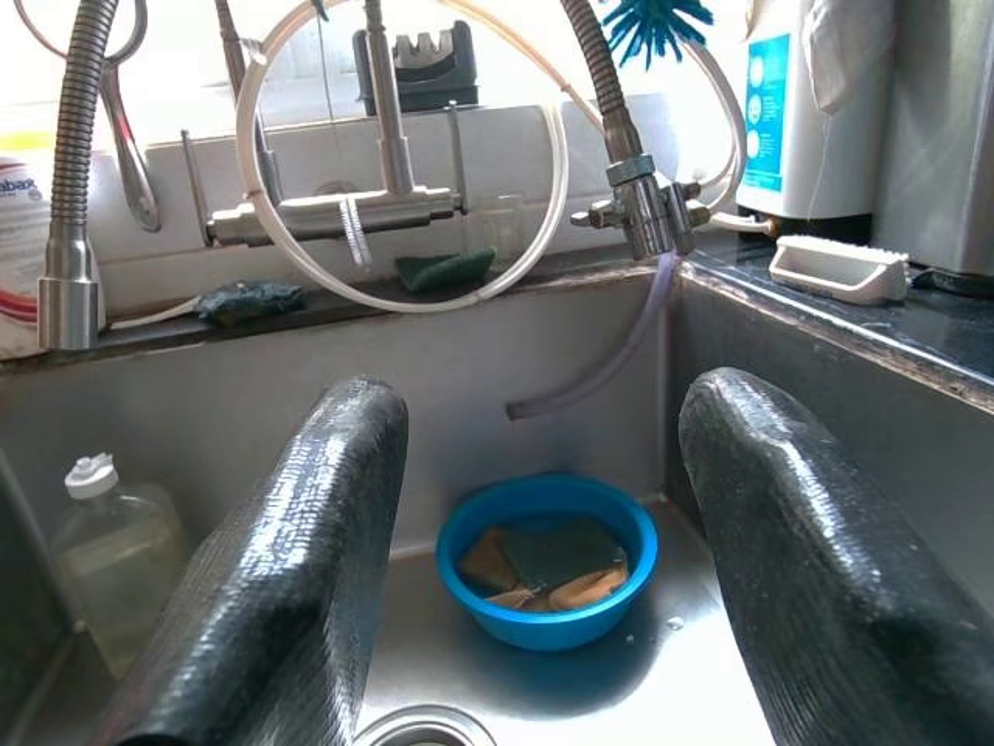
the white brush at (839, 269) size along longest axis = 8 centimetres.
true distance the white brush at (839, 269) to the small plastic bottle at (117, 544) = 49 centimetres.
